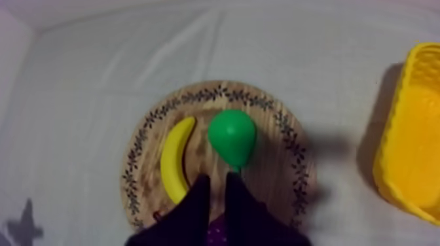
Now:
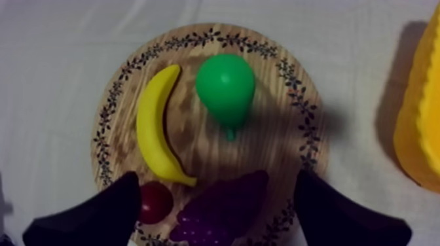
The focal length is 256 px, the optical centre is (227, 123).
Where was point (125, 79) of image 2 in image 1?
[149, 127]
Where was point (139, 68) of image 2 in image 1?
[161, 118]
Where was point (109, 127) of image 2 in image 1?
[136, 167]
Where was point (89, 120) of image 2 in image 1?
[117, 159]
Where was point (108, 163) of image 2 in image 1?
[136, 196]
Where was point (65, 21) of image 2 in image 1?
[91, 70]
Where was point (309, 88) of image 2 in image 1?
[300, 134]
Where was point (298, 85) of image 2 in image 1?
[291, 132]
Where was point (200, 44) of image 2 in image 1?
[211, 98]
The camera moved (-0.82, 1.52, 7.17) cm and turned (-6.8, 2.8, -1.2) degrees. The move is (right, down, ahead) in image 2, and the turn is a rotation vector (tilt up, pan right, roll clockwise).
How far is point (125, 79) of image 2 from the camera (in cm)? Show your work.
Match in image 1: (149, 127)
Lens distortion: too large to triangulate
Depth by eye: about 32.7 cm
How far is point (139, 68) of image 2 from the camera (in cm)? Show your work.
Match in image 1: (161, 118)
Lens distortion: too large to triangulate
Depth by eye: about 32.5 cm
